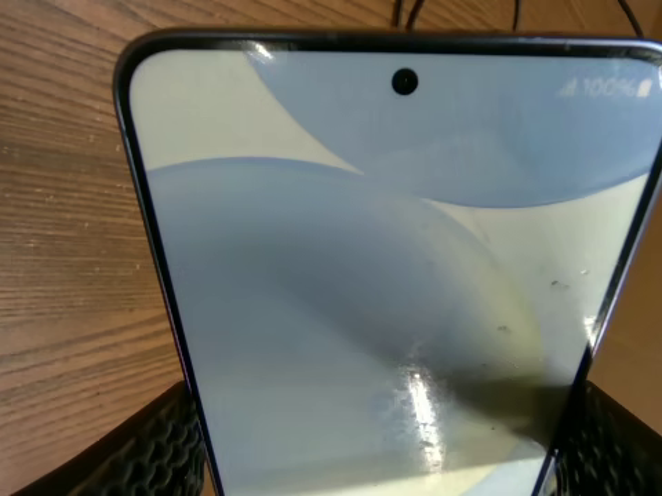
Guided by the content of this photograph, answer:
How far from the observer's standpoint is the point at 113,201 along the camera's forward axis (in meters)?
0.245

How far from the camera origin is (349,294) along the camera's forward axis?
0.074 metres

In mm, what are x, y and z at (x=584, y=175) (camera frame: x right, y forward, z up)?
(36, 61, 10)

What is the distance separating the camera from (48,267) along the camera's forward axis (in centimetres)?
23.6

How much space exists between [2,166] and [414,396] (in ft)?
0.695

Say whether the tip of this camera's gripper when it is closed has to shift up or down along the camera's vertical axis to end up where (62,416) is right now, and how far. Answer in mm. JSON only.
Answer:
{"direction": "down", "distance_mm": 64}

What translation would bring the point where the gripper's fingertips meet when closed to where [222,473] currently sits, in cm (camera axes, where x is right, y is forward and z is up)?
(-3.0, 0.4, -1.5)

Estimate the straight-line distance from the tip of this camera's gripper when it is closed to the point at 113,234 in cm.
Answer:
20.4

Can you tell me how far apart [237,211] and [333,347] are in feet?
0.099

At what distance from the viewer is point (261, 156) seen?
64 millimetres

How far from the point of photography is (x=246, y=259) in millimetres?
72

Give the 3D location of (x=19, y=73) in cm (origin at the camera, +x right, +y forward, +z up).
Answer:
(-13.2, 20.0, 7.4)

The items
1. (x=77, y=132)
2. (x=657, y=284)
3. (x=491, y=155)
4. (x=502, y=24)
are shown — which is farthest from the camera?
(x=657, y=284)

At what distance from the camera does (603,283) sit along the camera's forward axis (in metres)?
0.069

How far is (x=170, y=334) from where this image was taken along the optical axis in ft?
0.986

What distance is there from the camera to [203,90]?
6.0cm

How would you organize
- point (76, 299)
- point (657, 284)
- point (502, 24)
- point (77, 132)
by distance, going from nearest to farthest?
point (77, 132), point (76, 299), point (502, 24), point (657, 284)

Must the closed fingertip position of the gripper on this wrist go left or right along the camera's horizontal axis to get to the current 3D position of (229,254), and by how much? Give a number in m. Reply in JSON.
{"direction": "left", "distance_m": 0.022}

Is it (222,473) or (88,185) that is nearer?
(222,473)

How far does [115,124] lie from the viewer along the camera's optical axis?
23.2 centimetres

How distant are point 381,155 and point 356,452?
65 millimetres

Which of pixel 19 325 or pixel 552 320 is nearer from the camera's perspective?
pixel 552 320

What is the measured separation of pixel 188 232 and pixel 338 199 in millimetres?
24

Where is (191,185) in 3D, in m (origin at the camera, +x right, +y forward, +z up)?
(-0.020, 0.066, 0.009)

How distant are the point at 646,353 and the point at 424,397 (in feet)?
2.901

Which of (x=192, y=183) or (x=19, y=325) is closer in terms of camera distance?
(x=192, y=183)
